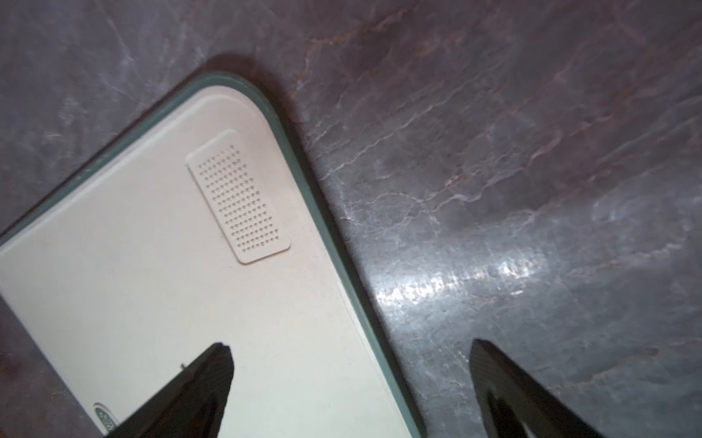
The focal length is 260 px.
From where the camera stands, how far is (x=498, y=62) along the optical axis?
10.1 centimetres

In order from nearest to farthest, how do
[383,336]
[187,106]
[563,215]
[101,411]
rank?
[563,215] → [187,106] → [383,336] → [101,411]

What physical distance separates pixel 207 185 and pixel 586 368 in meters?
0.22

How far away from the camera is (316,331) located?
0.540 feet

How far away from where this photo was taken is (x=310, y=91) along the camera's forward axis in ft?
0.40

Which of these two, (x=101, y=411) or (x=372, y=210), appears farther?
(x=101, y=411)

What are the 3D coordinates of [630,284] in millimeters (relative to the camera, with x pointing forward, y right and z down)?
(115, 123, 27)

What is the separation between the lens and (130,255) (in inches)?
7.46

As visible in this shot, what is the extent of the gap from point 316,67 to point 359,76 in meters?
0.02

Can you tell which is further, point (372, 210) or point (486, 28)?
point (372, 210)

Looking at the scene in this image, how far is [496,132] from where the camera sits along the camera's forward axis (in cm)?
10.9

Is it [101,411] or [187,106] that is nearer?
[187,106]

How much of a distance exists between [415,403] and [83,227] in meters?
0.27

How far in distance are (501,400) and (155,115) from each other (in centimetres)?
19.8

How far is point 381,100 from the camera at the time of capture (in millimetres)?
116

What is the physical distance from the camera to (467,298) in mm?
138

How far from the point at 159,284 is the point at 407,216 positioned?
0.623ft

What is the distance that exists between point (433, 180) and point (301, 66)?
8.1 cm

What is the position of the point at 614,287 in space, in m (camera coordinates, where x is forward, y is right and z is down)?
(0.117, 0.118, 0.028)

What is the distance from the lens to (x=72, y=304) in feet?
0.79

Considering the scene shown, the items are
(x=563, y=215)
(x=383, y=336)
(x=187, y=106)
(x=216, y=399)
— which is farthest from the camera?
(x=383, y=336)

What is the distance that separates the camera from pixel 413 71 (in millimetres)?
109

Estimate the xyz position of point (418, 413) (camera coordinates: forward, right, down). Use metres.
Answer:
(0.174, 0.045, 0.120)
